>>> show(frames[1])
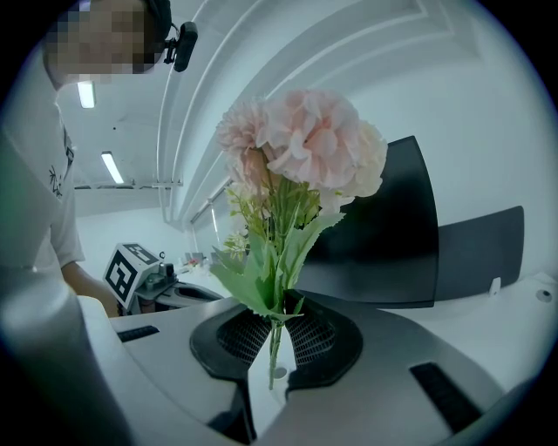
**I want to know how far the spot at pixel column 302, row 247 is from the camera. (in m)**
approx. 0.09 metres

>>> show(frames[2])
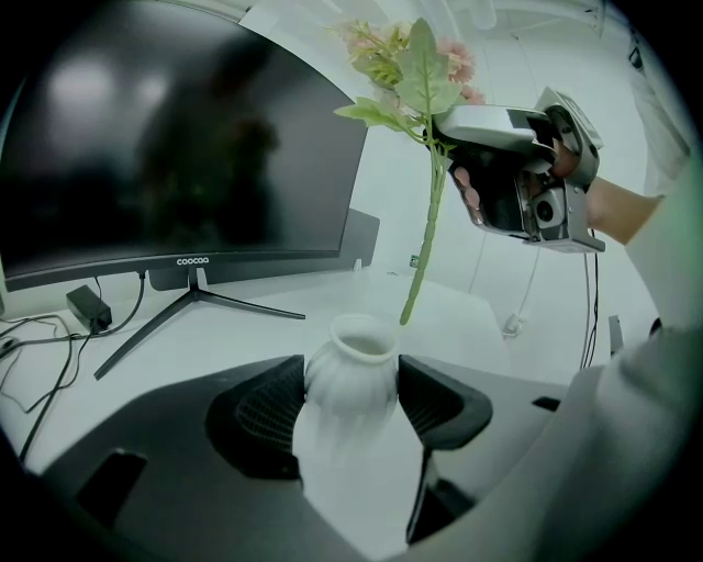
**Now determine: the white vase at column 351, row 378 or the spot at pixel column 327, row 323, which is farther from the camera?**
the spot at pixel column 327, row 323

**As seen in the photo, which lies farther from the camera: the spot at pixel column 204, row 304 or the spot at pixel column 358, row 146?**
the spot at pixel column 358, row 146

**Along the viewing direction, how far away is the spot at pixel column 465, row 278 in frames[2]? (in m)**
approx. 0.79 metres

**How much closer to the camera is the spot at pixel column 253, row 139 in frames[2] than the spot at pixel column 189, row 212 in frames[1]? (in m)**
2.20 metres

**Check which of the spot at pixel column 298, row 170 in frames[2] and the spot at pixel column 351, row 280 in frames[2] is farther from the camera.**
the spot at pixel column 351, row 280 in frames[2]

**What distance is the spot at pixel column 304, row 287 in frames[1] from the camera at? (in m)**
approx. 0.38 metres

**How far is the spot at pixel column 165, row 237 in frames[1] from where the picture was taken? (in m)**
approx. 2.58 metres

